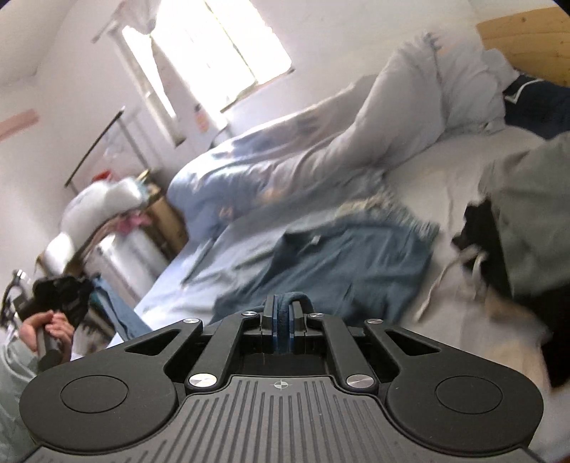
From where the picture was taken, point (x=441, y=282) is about 15 in away.
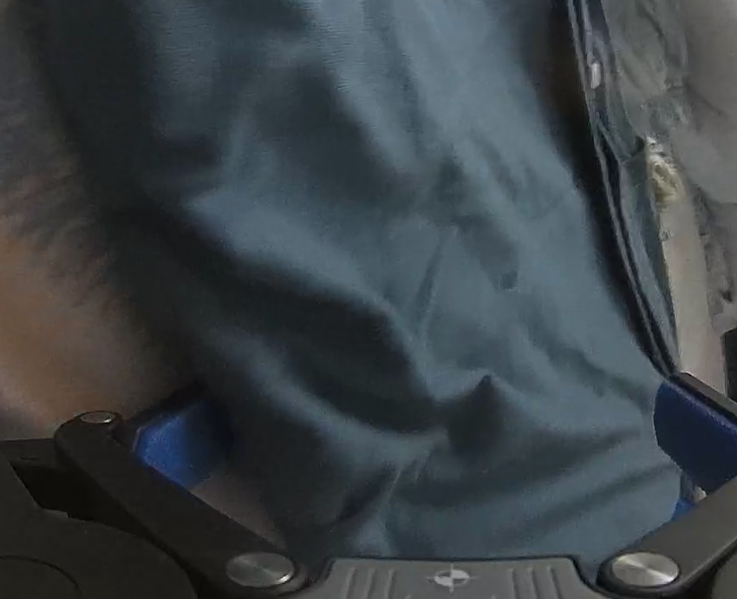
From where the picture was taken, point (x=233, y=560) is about 3 in away.
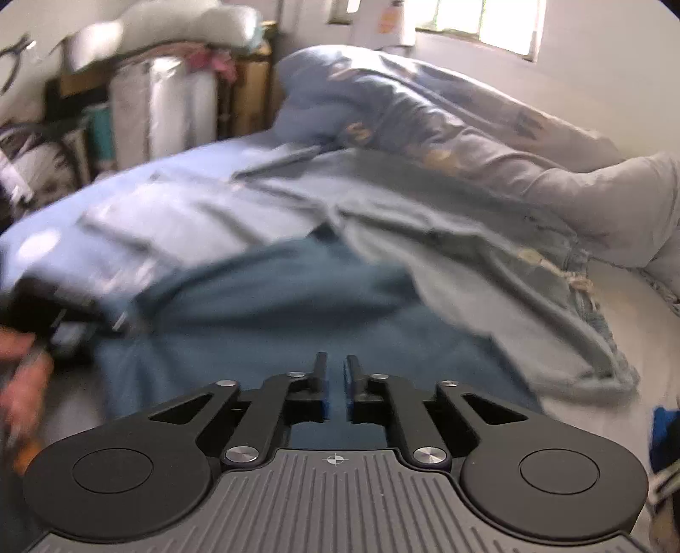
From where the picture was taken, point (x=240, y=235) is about 18 in away.
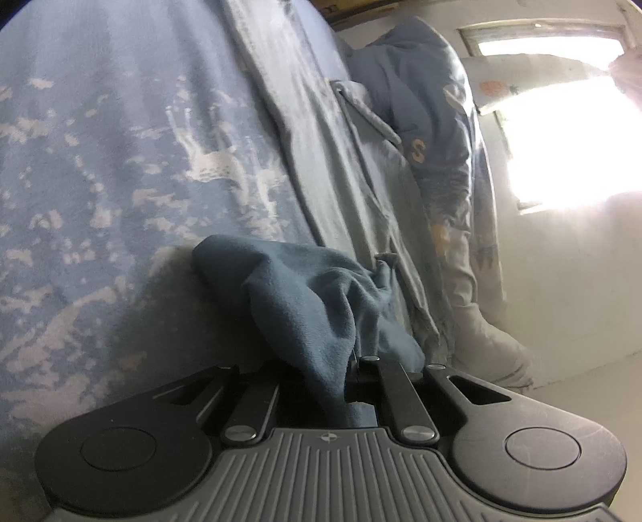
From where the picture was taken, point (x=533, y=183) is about 47 in away.
